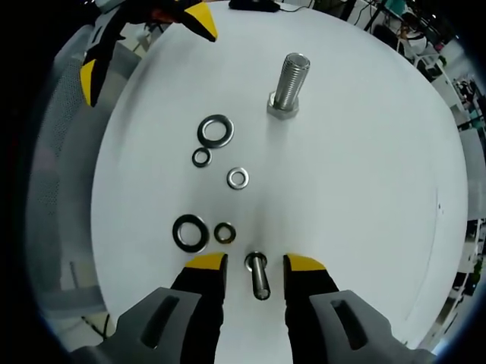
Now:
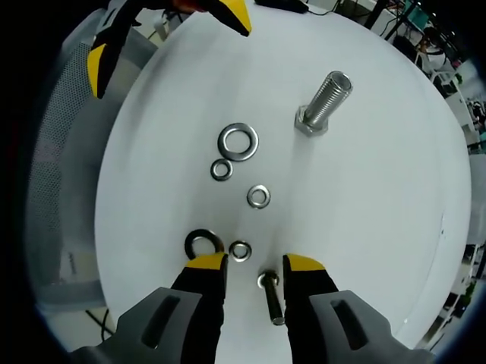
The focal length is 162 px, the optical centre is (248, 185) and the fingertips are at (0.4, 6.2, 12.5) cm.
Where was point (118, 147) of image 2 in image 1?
[110, 150]
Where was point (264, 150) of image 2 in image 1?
[240, 136]
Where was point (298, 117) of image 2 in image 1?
[269, 103]
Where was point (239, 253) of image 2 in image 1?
[224, 236]
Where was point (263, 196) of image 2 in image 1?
[242, 178]
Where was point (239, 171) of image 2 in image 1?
[218, 157]
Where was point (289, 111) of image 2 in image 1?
[262, 100]
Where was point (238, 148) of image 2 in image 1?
[216, 136]
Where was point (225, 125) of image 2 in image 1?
[204, 117]
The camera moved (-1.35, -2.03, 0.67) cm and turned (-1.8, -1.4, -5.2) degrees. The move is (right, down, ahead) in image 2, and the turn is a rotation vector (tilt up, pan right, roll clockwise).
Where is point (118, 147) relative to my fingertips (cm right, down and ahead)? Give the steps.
Match in image 1: (110, 150)
Lens distortion: too large to triangulate
Estimated depth ≈ 14.0 cm
Right of the camera ≈ -15.4 cm
Down from the camera ≈ -4.5 cm
From the fingertips = (right, down, depth) - fingertips = (-15.4, -4.5, 14.0) - (0.4, 6.2, 12.5) = (-15.8, -10.7, 1.5) cm
Would closing now pinch that exact spot? no
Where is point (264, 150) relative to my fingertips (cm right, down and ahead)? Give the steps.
Match in image 1: (240, 136)
Lens distortion: small
Corrected for the turn = (240, 136) rotated by (1.8, 1.4, 5.2) degrees = (249, 130)
Parallax in y = 130 - 150 = -20 px
Pixels from centre = 130 - 185 = -55 px
Depth = (focal length × move down - pixels from centre × move ahead) / parallax = (162 × (-2.03) - (-55) × 0.67) / (-20) = (-328.86 - (-36.85)) / (-20) = -292.01 / (-20) = 14.6 cm
Right of the camera = (x - centre x) × depth / focal length = (264 - 248) × 14.6 / 162 = 1.4 cm
Down from the camera = (y - centre y) × depth / focal length = (150 - 185) × 14.6 / 162 = -3.2 cm
From the fingertips = (right, down, depth) - fingertips = (1.4, -3.2, 14.6) - (0.4, 6.2, 12.5) = (1.0, -9.4, 2.1) cm
Would closing now pinch that exact spot? no
